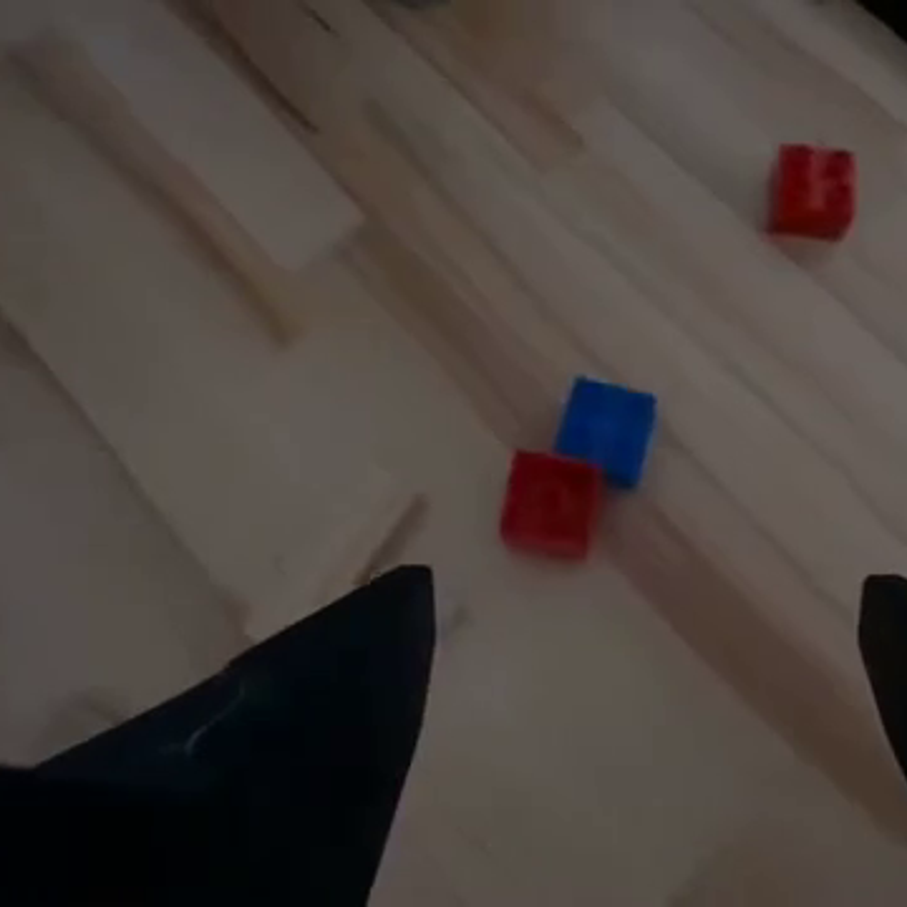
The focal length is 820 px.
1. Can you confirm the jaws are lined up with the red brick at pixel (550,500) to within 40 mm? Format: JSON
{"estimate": false}
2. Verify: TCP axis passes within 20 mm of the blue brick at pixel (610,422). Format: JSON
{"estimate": false}
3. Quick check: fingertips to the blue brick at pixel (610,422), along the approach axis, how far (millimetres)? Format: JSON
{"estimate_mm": 187}
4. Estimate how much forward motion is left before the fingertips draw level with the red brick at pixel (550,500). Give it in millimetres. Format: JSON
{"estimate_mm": 167}
